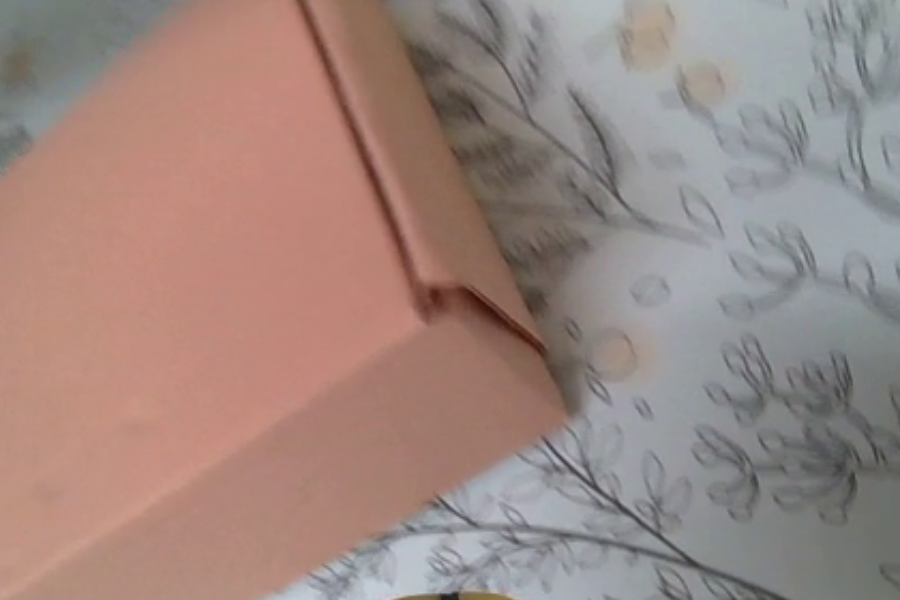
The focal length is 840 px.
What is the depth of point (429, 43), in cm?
19.9
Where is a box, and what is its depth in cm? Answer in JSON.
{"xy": [226, 331], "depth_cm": 14.7}
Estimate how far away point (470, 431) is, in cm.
15.1
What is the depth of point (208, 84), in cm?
16.9
